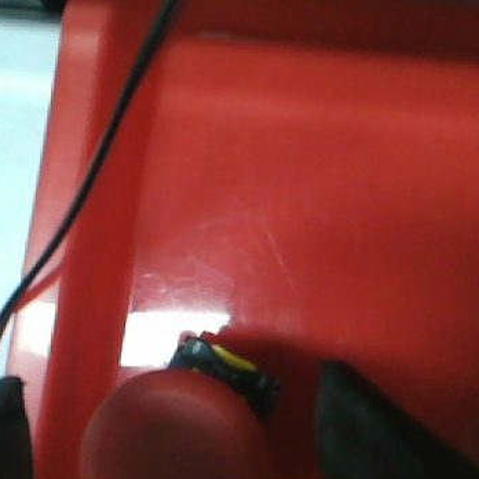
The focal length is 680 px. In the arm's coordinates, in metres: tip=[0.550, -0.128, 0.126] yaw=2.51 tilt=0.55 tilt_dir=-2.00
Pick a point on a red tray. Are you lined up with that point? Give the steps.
Red tray: at (361, 181)
Where the gripper would land: (193, 415)
Error right in the image ~ 0.045 m
Error up in the image ~ 0.062 m
Image right, in the arm's axes = (cos(yaw), sin(yaw)) = (cos(2.51), sin(2.51)) = (-0.807, 0.590)
Image up, in the arm's axes = (-sin(yaw), cos(yaw)) = (-0.590, -0.807)
Move = error right * image right + error up * image up = 0.045 * (-0.807, 0.590) + 0.062 * (-0.590, -0.807) = (-0.073, -0.023) m
Target = tip + move = (0.550, -0.128) + (-0.073, -0.023) = (0.477, -0.151) m
Distance to move = sqrt((-0.073)**2 + (-0.023)**2) = 0.077 m
Lined up (within 0.02 m)? 0.077 >= 0.02, so no
